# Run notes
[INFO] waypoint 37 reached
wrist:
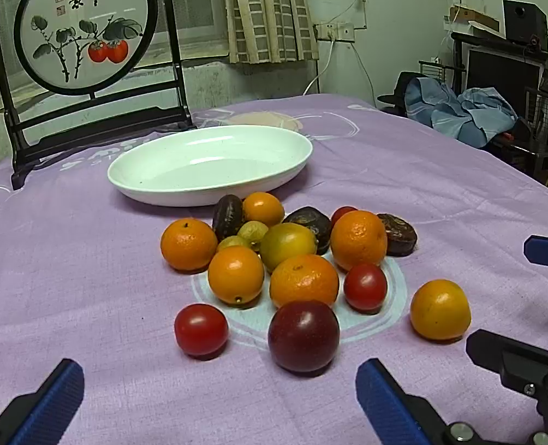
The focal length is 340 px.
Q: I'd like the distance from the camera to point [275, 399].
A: 15.2 cm
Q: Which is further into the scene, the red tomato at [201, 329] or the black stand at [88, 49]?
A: the black stand
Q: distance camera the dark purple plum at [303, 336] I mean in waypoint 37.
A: 15.5 cm
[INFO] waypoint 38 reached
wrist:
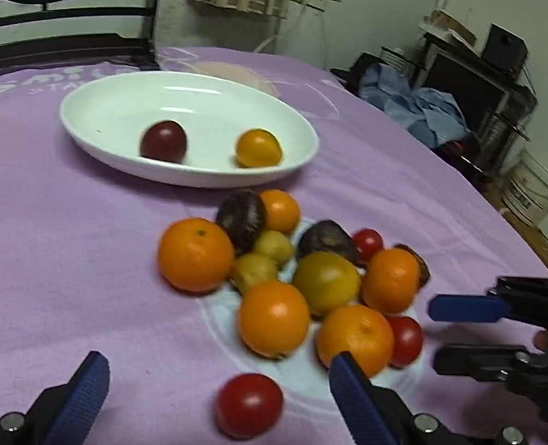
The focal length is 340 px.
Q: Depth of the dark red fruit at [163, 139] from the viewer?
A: 23.4 cm
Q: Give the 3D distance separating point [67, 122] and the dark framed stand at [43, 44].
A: 29.9 cm
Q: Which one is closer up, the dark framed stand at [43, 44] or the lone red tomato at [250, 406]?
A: the lone red tomato
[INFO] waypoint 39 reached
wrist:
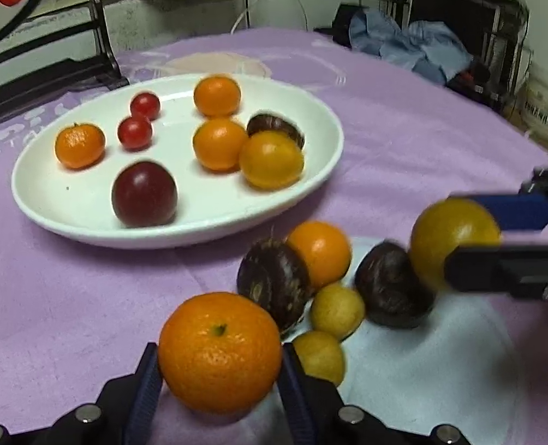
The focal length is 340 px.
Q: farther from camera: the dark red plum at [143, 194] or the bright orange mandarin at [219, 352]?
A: the dark red plum
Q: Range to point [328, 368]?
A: 12.0 cm
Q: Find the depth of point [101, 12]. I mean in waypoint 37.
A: 45.5 cm
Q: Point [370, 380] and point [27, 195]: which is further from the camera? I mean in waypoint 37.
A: point [27, 195]
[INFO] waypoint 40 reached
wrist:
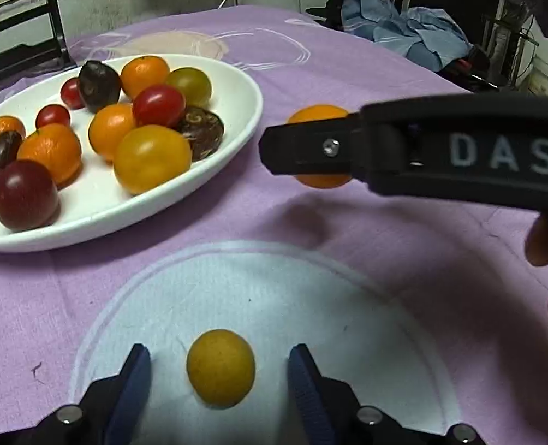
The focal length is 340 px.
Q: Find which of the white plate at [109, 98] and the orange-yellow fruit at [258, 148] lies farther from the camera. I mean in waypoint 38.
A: the white plate
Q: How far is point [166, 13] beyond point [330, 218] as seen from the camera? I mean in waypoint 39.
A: 70.1 cm
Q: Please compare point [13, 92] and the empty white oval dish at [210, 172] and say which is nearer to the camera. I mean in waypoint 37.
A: the empty white oval dish at [210, 172]
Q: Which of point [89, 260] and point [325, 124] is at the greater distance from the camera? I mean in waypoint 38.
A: point [325, 124]
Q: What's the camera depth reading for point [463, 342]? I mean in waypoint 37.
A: 17.7 cm
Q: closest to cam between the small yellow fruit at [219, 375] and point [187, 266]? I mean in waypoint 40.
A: the small yellow fruit at [219, 375]
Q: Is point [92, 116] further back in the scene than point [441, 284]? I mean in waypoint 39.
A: yes
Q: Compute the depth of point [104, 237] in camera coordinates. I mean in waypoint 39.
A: 14.4 cm
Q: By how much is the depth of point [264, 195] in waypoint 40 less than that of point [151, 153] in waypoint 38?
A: 3.9 cm
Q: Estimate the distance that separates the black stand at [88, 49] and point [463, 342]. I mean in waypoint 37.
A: 67.1 cm
